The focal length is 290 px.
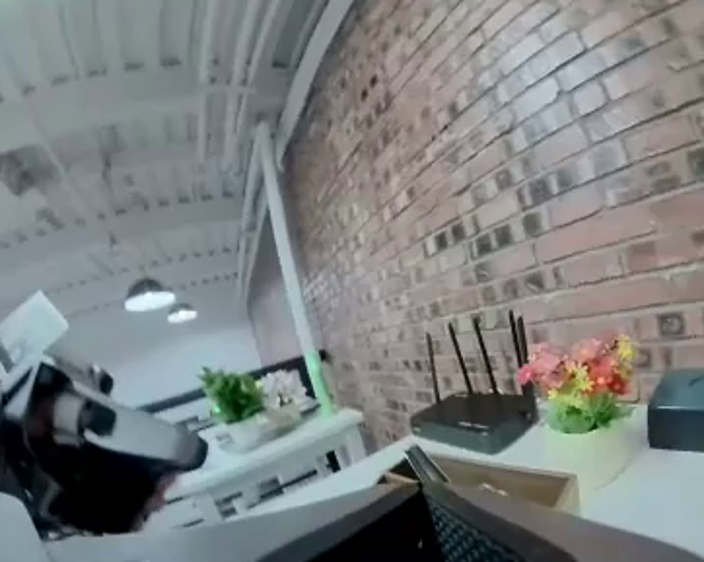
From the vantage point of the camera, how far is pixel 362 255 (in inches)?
48.80

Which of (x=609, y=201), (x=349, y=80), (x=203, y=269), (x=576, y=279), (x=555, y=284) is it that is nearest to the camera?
(x=609, y=201)

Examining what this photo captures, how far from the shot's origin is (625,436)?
225mm

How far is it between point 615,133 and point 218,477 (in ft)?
3.862

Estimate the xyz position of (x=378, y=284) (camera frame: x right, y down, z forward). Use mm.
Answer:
(100, 14, 1155)

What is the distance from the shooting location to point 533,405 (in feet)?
1.464

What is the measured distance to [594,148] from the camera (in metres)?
0.399

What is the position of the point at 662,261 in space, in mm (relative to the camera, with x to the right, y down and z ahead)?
(475, -62, 307)

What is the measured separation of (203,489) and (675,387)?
3.485 feet

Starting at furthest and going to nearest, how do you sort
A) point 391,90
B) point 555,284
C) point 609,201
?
point 391,90 > point 555,284 > point 609,201

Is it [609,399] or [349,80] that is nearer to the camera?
[609,399]

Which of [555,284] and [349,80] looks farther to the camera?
[349,80]

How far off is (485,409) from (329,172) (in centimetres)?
125.8

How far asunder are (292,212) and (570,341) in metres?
1.905

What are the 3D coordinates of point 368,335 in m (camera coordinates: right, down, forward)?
(0.070, 0.242, 1.309)

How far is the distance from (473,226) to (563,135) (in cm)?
29.4

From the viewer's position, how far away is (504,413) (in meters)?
0.449

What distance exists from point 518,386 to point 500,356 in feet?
0.285

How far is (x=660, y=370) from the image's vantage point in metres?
0.302

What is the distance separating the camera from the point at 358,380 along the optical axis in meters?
1.508

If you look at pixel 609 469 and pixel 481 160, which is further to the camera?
pixel 481 160

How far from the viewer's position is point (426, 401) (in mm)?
963

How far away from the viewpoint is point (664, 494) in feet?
0.463
